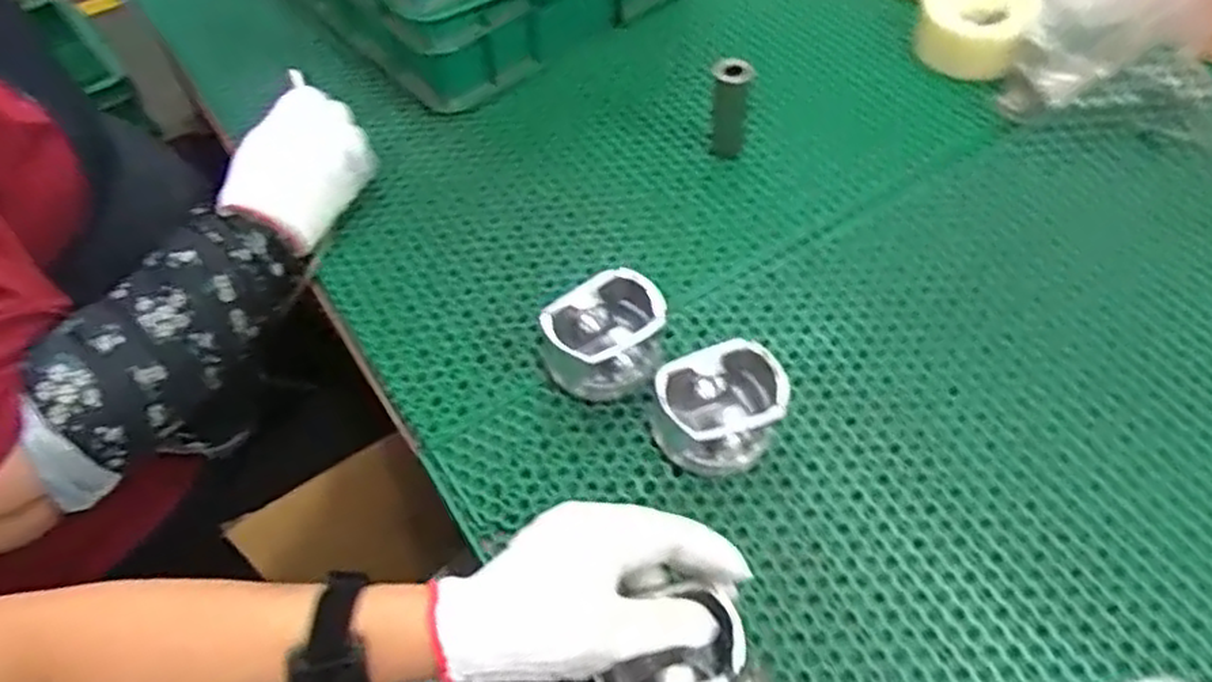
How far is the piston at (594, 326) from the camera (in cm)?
52.5
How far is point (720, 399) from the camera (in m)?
0.46
